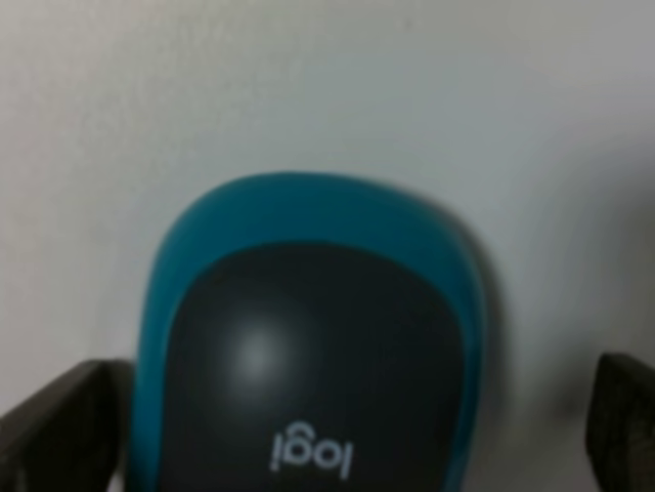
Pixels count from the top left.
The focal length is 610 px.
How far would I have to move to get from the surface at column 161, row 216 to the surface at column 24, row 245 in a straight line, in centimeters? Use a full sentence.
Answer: The surface at column 161, row 216 and the surface at column 24, row 245 are 2.4 cm apart.
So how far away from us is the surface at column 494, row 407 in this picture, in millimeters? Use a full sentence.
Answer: In camera coordinates, the surface at column 494, row 407 has a depth of 122 mm.
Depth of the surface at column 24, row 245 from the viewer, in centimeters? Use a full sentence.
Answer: The distance from the camera to the surface at column 24, row 245 is 10.9 cm.
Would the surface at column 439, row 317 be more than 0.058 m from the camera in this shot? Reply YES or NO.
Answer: YES
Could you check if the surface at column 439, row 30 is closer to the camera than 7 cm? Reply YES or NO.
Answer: NO
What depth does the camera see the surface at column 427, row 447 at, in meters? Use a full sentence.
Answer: From where the picture was taken, the surface at column 427, row 447 is about 0.085 m away.
